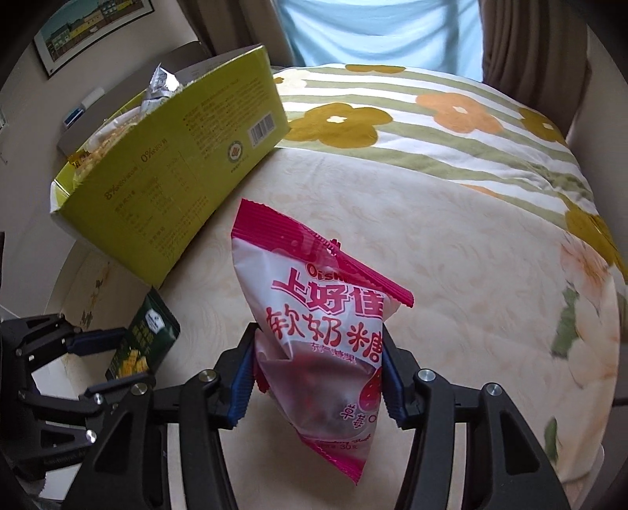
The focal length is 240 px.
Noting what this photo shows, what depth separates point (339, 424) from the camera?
8.2cm

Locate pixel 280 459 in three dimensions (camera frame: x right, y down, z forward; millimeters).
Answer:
(-22, 122, 119)

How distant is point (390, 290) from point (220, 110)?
194mm

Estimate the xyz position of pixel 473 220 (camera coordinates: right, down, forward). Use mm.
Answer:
(136, -42, 172)

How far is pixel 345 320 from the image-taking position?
3.56 inches

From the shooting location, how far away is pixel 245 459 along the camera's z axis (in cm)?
12.2

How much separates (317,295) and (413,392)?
0.05 meters

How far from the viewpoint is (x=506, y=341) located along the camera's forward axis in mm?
125

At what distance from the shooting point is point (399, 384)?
0.07 m

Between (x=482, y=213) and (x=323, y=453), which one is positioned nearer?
(x=323, y=453)

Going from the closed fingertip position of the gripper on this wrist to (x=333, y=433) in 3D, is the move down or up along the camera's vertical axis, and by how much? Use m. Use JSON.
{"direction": "down", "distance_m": 0.031}

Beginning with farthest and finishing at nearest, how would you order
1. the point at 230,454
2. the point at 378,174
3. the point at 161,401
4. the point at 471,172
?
the point at 471,172, the point at 378,174, the point at 230,454, the point at 161,401

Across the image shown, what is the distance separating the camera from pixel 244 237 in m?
0.11

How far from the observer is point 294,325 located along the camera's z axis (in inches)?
3.51

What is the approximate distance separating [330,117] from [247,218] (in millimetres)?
640

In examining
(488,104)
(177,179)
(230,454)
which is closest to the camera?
(230,454)

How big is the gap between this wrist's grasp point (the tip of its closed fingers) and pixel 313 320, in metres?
0.04

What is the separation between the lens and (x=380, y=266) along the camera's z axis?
0.17 metres

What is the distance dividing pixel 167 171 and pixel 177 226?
50 mm

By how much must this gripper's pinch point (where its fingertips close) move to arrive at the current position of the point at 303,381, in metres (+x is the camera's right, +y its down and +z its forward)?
(-0.006, 0.006, -0.046)

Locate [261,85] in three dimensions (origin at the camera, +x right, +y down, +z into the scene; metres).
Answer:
(-0.053, -0.184, 0.186)

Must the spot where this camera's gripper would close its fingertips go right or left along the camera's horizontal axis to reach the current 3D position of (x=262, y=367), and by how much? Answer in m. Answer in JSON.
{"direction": "left", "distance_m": 0.022}

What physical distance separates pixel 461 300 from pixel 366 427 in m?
0.11

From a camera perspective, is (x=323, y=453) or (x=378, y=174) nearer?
(x=323, y=453)

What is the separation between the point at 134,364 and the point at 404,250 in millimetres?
202

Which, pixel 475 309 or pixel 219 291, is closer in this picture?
pixel 475 309

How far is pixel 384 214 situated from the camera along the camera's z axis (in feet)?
0.62
